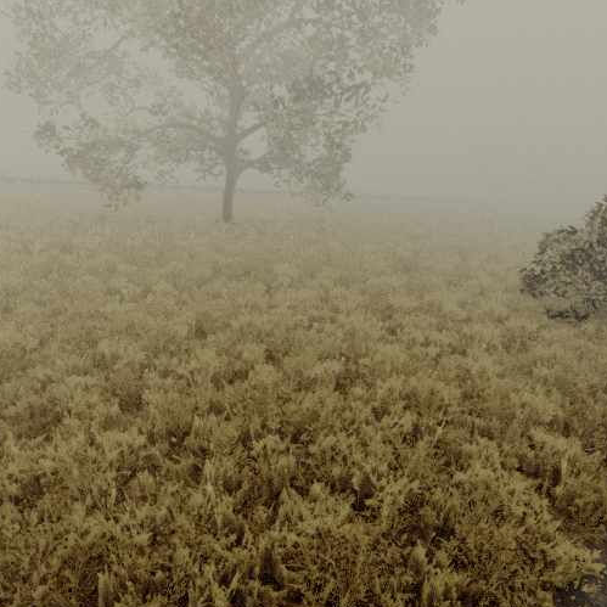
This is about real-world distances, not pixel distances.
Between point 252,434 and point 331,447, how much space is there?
88 centimetres

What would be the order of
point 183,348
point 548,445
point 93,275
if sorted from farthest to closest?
point 93,275 → point 183,348 → point 548,445

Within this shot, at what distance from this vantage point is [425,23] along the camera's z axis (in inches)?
539

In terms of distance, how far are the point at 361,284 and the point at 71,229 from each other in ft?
31.5

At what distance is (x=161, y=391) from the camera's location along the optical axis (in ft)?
15.4

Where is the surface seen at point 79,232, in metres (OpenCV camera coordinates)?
(-6.67, -2.06, 12.20)

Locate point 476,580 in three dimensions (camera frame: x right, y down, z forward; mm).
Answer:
(1355, 2176, 2840)

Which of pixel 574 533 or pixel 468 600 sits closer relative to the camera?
pixel 468 600

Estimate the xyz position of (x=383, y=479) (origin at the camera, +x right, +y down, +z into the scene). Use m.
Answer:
(0.72, 1.58, 3.35)

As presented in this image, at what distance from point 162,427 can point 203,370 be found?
1287mm

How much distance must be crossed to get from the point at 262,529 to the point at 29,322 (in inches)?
224

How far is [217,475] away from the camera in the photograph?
3.56 m

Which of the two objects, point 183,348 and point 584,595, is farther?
point 183,348

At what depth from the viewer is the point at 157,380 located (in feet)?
16.2

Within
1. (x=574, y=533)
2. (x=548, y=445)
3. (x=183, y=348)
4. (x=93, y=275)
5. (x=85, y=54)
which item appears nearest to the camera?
(x=574, y=533)

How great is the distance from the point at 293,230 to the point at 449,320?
923 cm

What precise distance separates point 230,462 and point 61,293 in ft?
18.3

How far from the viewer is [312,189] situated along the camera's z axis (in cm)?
1824

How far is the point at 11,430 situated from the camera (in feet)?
13.5

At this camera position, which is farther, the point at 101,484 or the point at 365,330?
the point at 365,330

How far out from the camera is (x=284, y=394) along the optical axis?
4.49m

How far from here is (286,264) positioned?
10356mm

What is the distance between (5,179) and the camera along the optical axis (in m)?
24.6
